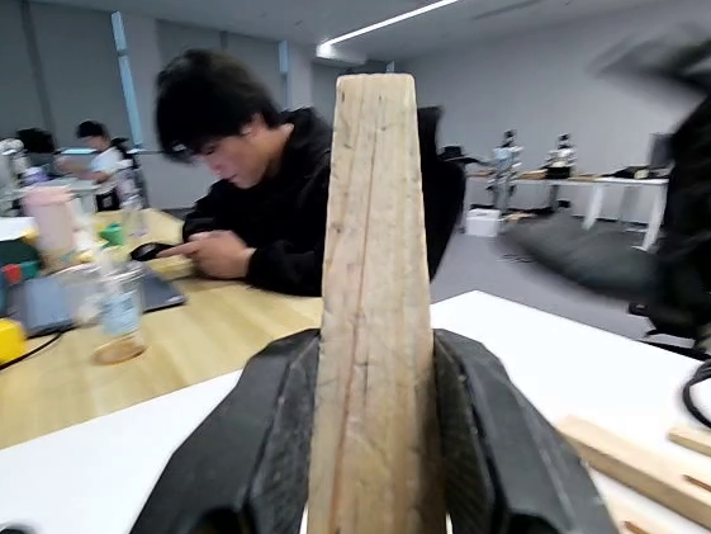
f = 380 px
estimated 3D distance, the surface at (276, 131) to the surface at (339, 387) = 35.1 inches
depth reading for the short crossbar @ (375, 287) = 3.9 inches
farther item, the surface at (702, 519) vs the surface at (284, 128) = the surface at (284, 128)
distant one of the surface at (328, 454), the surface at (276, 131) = the surface at (276, 131)
